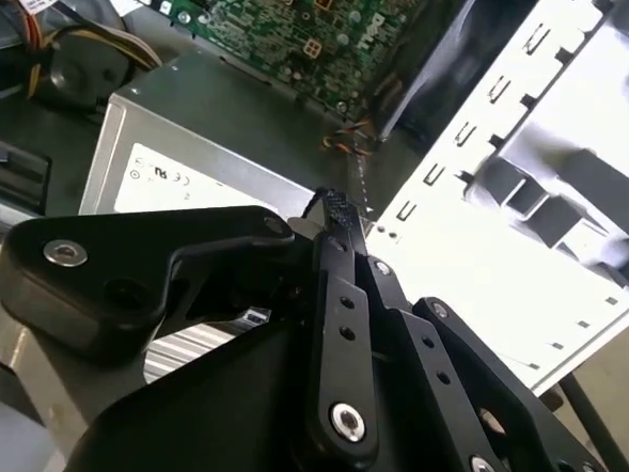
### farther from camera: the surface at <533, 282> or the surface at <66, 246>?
the surface at <533, 282>

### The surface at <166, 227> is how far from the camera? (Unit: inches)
about 3.5 inches

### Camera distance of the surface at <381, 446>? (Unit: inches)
about 2.7 inches

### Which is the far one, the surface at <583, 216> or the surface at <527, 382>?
the surface at <527, 382>

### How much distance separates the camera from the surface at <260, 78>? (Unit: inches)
about 12.9 inches

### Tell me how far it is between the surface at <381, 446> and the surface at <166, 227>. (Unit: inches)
about 2.3 inches

